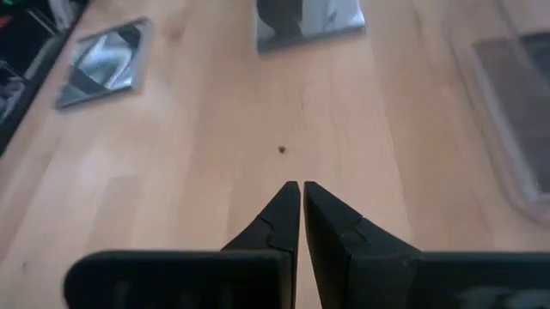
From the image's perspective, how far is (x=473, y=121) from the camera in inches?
8.82

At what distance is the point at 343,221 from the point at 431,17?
12.06 inches

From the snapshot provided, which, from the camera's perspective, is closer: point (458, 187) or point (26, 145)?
point (458, 187)

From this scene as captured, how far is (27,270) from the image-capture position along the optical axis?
26.2 centimetres

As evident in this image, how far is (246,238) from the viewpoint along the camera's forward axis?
0.212ft

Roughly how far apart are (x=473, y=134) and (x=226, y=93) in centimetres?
23.5

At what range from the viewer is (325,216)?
0.257 feet

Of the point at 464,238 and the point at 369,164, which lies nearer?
the point at 464,238

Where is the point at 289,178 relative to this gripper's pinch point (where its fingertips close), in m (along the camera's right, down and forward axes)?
(0.003, 0.002, 0.131)

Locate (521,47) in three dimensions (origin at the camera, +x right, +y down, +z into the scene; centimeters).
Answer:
(21.9, -9.4, 24.6)

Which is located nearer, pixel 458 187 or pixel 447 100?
pixel 458 187

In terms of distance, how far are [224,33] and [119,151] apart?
199 mm

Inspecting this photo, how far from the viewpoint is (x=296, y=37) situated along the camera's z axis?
326mm

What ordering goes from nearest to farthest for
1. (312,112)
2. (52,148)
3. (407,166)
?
(407,166) → (312,112) → (52,148)

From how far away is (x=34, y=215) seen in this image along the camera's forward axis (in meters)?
0.29

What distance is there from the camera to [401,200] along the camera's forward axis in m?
0.21

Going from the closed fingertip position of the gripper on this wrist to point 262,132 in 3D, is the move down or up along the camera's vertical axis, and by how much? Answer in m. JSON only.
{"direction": "up", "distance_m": 0.040}

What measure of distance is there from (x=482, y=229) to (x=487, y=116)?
9.5 cm

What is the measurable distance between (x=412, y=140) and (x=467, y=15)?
0.16 metres

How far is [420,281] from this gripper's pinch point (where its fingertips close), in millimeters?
72

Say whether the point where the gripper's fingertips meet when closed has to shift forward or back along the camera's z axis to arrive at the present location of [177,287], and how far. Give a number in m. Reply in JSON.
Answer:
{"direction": "back", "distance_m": 0.074}

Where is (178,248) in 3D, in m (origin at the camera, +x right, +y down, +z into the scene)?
(-0.080, 0.079, 0.235)

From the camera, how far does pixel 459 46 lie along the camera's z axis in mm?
264

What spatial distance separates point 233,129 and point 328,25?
0.546 feet

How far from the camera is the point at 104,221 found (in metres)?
0.27

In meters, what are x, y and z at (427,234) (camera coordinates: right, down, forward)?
(0.107, 0.056, 0.193)

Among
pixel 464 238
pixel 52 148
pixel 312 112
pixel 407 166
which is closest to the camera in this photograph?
pixel 464 238
